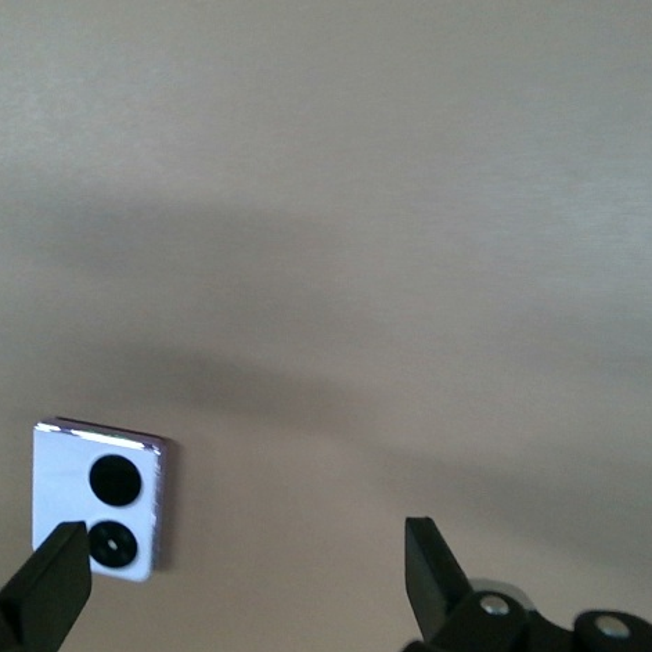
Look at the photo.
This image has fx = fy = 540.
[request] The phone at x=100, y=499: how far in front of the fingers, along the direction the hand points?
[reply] 12.8 centimetres
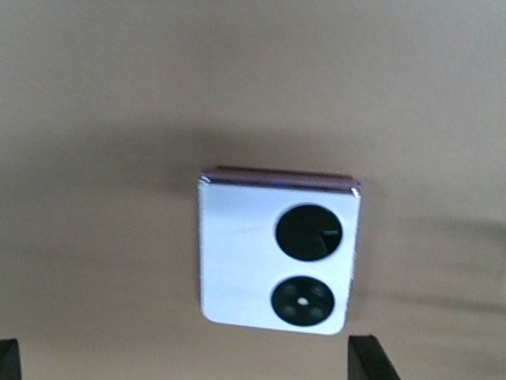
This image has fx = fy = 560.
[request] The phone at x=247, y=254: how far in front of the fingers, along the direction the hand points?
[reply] 11.2 centimetres
